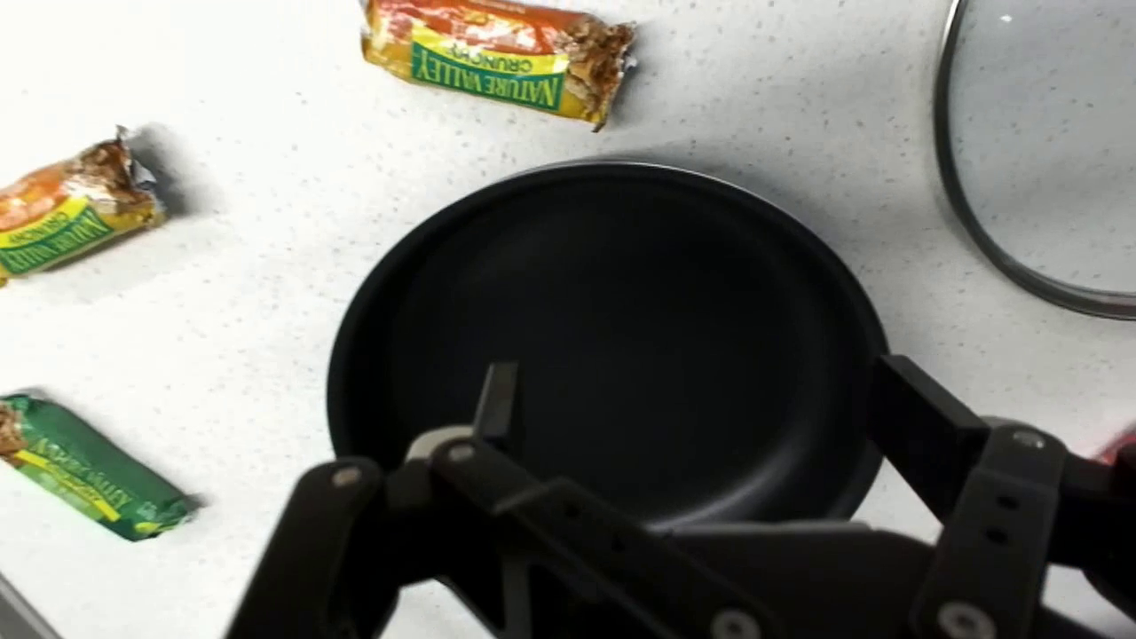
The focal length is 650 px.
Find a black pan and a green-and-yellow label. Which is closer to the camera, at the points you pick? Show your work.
Black pan: at (617, 273), depth ≈ 34.5 cm
Green-and-yellow label: at (507, 76), depth ≈ 27.9 cm
Comparison: 27.9 < 34.5
Closer: green-and-yellow label
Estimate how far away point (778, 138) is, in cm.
31.5
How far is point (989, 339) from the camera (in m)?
0.36
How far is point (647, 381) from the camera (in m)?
0.38
